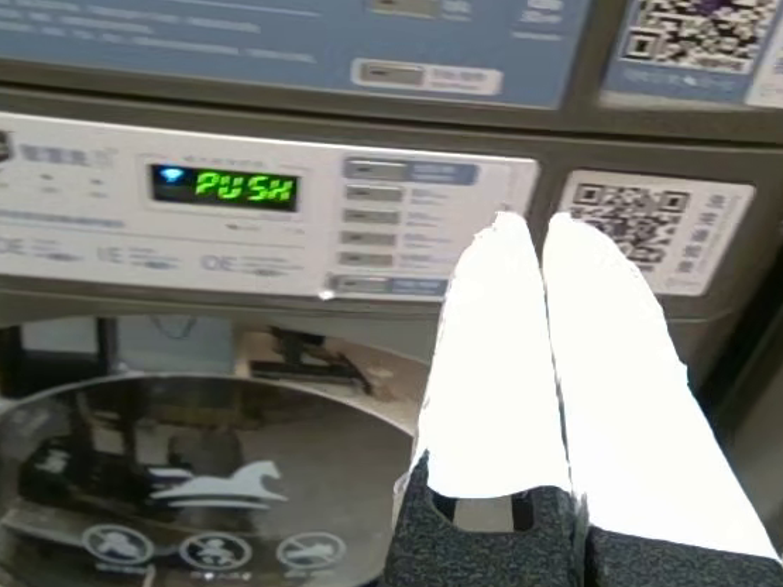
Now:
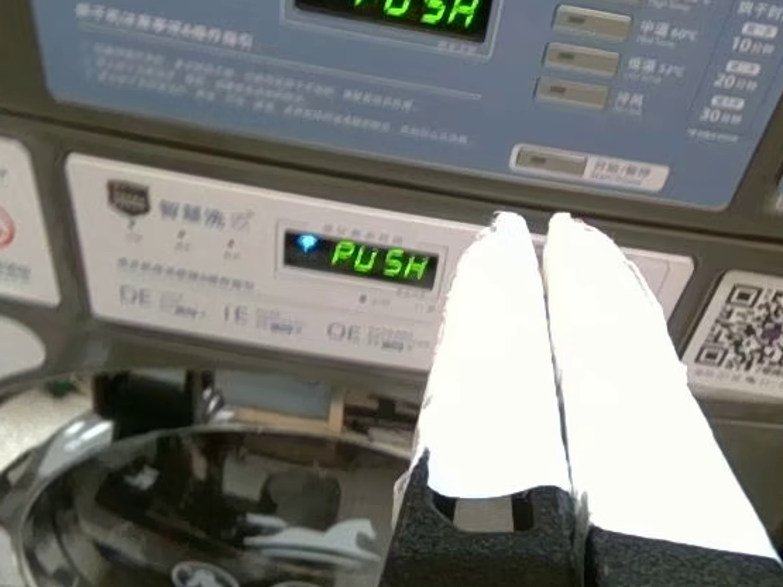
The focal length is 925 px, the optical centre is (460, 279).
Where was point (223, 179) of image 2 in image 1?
[81, 118]
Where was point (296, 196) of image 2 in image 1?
[155, 130]
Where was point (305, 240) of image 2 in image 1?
[169, 173]
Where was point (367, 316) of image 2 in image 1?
[239, 245]
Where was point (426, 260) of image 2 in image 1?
[289, 182]
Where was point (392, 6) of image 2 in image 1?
out of view
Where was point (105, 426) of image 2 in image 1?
out of view
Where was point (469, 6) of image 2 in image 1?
out of view
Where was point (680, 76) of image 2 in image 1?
out of view
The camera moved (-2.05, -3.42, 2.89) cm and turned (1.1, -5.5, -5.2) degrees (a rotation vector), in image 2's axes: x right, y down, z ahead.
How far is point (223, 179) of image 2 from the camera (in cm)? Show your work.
Match in image 1: (81, 118)
Lens distortion: small
Corrected for the turn = (81, 118) rotated by (-1.1, 5.5, 5.2) degrees = (197, 113)
Shift in y = 113 − 179 = -66 px
Pixels from centre = 113 − 279 = -166 px
Depth = (focal length × move down − pixels from centre × move ahead) ÷ shift = (925 × (-3.42) − (-166) × 2.89) ÷ (-66) = (-3163.5 − (-479.74)) ÷ (-66) = -2683.76 ÷ (-66) = 40.7 cm
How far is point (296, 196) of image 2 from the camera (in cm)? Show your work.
Match in image 1: (155, 130)
Lens distortion: small
Corrected for the turn = (155, 130) rotated by (-1.1, 5.5, 5.2) degrees = (265, 129)
Shift in y = 129 − 196 = -67 px
Pixels from centre = 129 − 279 = -150 px
Depth = (focal length × move down − pixels from centre × move ahead) ÷ shift = (925 × (-3.42) − (-150) × 2.89) ÷ (-67) = (-3163.5 − (-433.5)) ÷ (-67) = -2730 ÷ (-67) = 40.7 cm
